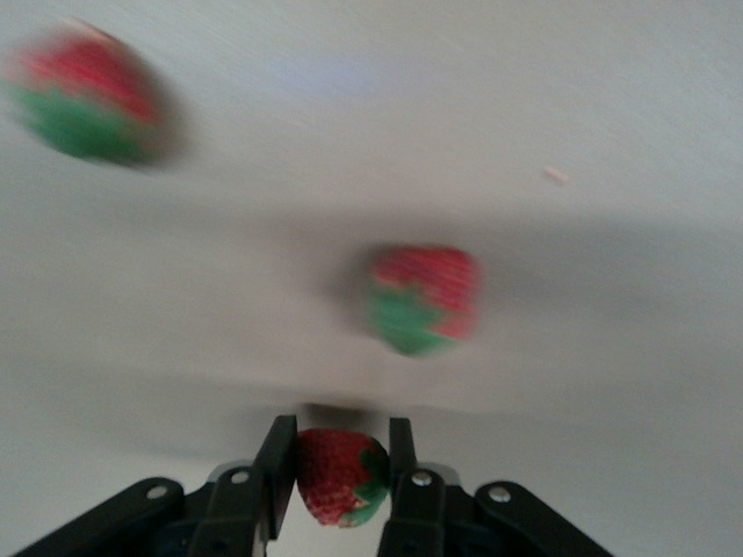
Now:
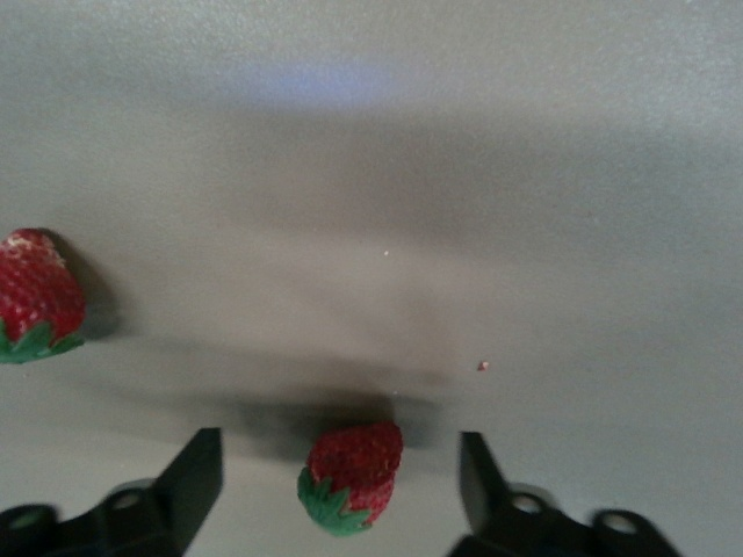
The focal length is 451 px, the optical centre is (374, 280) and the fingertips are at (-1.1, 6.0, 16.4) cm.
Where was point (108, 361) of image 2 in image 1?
[170, 192]
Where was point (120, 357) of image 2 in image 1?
[182, 187]
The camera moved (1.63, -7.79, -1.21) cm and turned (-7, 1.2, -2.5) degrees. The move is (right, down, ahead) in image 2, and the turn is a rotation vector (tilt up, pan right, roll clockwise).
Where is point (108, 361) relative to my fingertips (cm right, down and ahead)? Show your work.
In image 1: (170, 192)
Lens distortion: small
Corrected for the turn = (170, 192) rotated by (7, -1.2, 2.5) degrees = (157, 122)
Disparity in y = 122 - 361 = -239 px
Pixels from centre = 122 - 280 = -158 px
Depth = (focal length * move down - pixels from centre * move ahead) / disparity = (451 * (-7.79) - (-158) * (-1.21)) / (-239) = (-3513.29 - 191.18) / (-239) = -3704.47 / (-239) = 15.5 cm
Right of the camera = (x - centre x) * depth / focal length = (108 - 374) * 15.5 / 451 = -9.1 cm
Down from the camera = (y - centre y) * depth / focal length = (361 - 280) * 15.5 / 451 = 2.8 cm
Offset = (right, down, depth) - fingertips = (-9.1, 2.8, 15.5) - (-1.1, 6.0, 16.4) = (-8.0, -3.2, -0.9) cm
Would closing now pinch that exact spot? no
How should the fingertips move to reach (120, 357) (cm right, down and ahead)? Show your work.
In image 1: (182, 187)
Lens distortion: small
Corrected for the turn = (182, 187) rotated by (7, -1.2, 2.5) degrees = (169, 118)
Disparity in y = 118 - 357 = -239 px
Pixels from centre = 118 - 280 = -162 px
Depth = (focal length * move down - pixels from centre * move ahead) / disparity = (451 * (-7.79) - (-162) * (-1.21)) / (-239) = (-3513.29 - 196.02) / (-239) = -3709.31 / (-239) = 15.5 cm
Right of the camera = (x - centre x) * depth / focal length = (120 - 374) * 15.5 / 451 = -8.7 cm
Down from the camera = (y - centre y) * depth / focal length = (357 - 280) * 15.5 / 451 = 2.6 cm
Offset = (right, down, depth) - fingertips = (-8.7, 2.6, 15.5) - (-1.1, 6.0, 16.4) = (-7.6, -3.4, -0.9) cm
Would closing now pinch that exact spot? no
